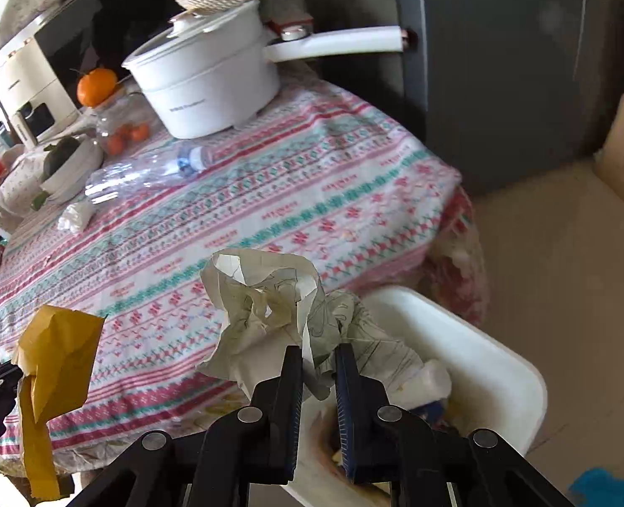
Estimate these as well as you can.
depth of point (305, 486): 21 cm.
larger camera distance point (66, 232) or point (170, 74): Point (66, 232).
point (541, 238) or point (292, 123) in front: Point (292, 123).
d(point (399, 100), point (413, 306)): 38 cm.
camera depth of point (413, 306): 27 cm.
point (399, 100) distance from lens: 46 cm.
distance between point (292, 123) and point (305, 486): 44 cm.
